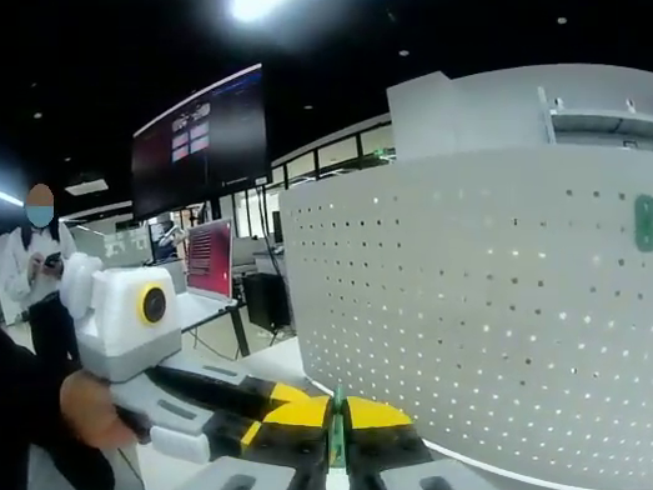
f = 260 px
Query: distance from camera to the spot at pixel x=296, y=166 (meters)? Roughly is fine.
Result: 5.17 m
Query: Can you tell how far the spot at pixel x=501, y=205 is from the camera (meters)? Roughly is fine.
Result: 0.19 m
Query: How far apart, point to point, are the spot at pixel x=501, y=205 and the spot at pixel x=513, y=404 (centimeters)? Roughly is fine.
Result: 20 cm
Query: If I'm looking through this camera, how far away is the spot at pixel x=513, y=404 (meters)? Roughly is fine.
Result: 0.18 m
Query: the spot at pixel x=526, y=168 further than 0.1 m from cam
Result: Yes
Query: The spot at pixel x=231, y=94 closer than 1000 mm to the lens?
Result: Yes
